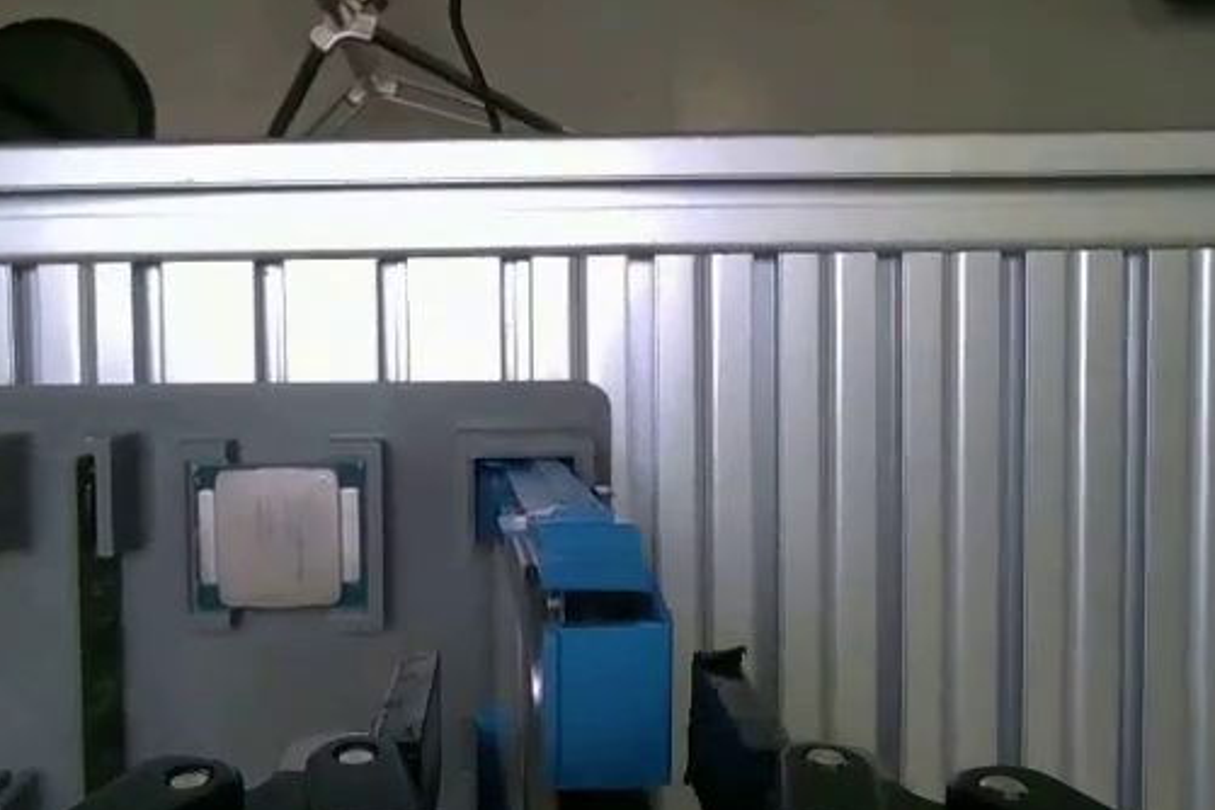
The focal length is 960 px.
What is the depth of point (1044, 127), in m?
1.106
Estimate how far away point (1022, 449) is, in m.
0.311
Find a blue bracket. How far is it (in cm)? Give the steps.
Location: (607, 631)
Edge pixels: (539, 632), (664, 601)
Size in the image = sqrt((664 - 539)^2 + (632 - 601)^2) = 129 px
Physical size ≈ 2.2 cm
Depth = focal length * physical size / size in the image = 960 * 2.2 / 129 = 16.4 cm
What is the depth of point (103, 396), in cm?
29.6
